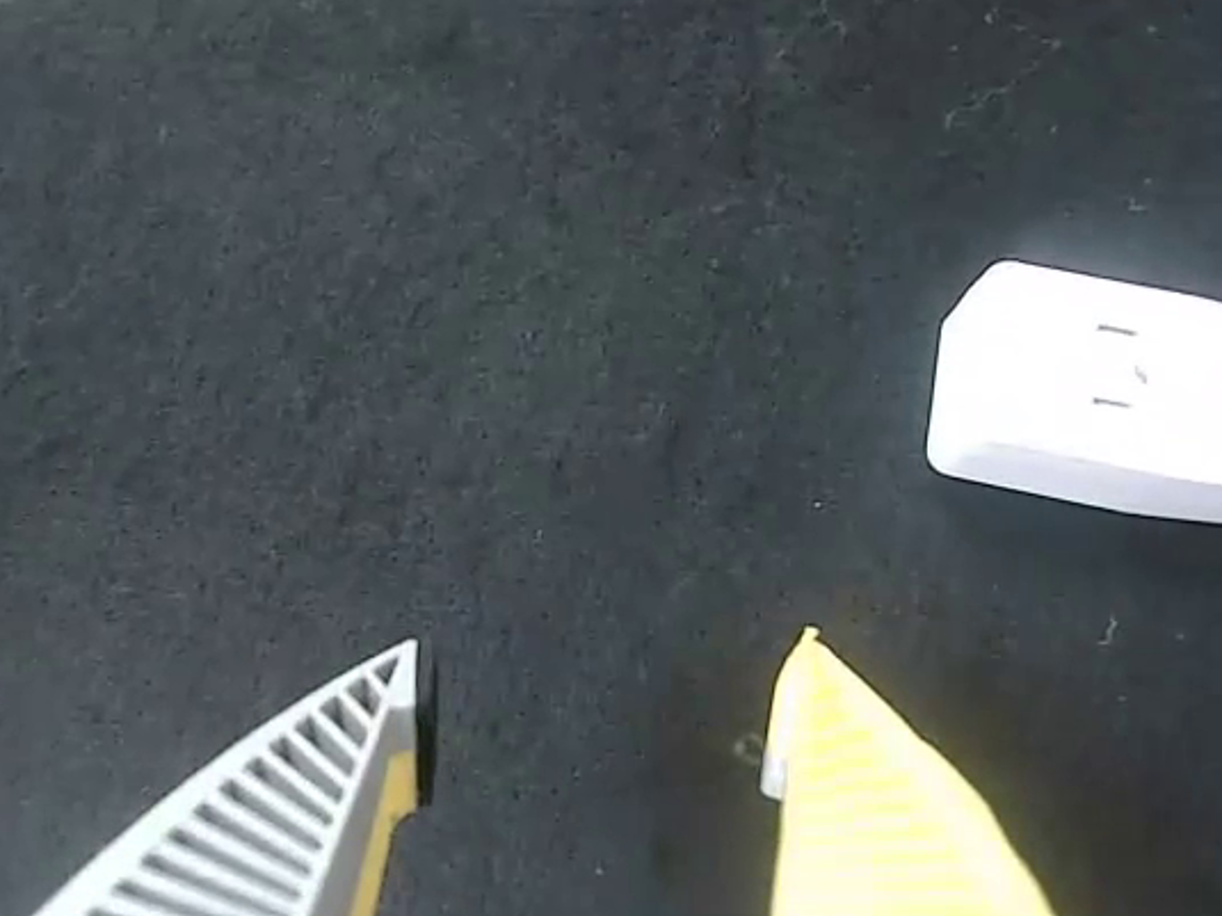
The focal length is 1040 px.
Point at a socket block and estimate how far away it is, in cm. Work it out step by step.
Location: (1090, 394)
Opposite edges: (1074, 500), (1115, 280)
Span in pixels = sqrt((1115 - 1074)**2 + (500 - 280)**2) = 224 px
True span ~ 3.3 cm
Distance = focal length * true span / span in pixels = 1040 * 3.3 / 224 = 15.3 cm
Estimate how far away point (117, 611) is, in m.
0.188
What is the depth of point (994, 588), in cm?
16.4
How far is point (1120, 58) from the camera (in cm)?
18.5
